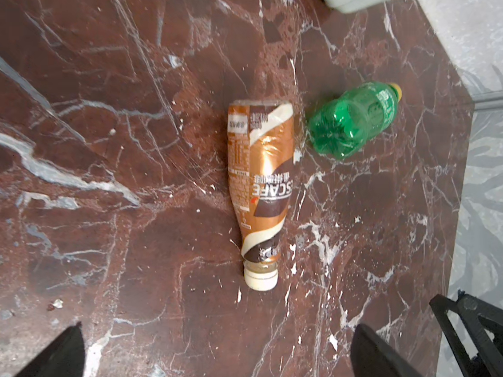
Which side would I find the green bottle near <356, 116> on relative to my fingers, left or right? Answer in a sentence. From the hand's current position, the green bottle near <356, 116> is to the right.
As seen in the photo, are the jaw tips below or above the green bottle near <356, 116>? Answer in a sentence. In the photo, the jaw tips are below the green bottle near <356, 116>.
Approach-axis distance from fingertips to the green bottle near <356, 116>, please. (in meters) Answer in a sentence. Only counting the approach direction, the green bottle near <356, 116> is forward of the fingertip plane by 0.250 m.
